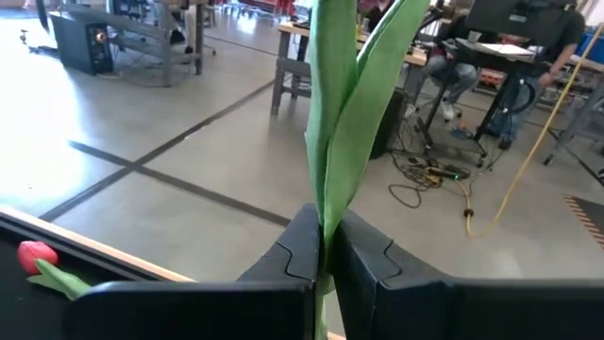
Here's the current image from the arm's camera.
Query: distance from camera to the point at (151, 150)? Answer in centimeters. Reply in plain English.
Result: The point at (151, 150) appears at a camera distance of 213.2 centimeters.
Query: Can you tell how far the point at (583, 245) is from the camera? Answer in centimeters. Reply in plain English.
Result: From the lens, the point at (583, 245) is about 203.8 centimeters away.
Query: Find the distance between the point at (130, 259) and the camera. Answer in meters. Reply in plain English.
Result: The point at (130, 259) sits 0.424 meters from the camera.
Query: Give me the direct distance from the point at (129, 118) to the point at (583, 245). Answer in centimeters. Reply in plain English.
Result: The point at (129, 118) and the point at (583, 245) sit about 341.5 centimeters from each other.
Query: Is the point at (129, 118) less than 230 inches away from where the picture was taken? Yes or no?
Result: yes
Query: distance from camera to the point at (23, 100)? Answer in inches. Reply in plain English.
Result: The point at (23, 100) sits 94.4 inches from the camera.
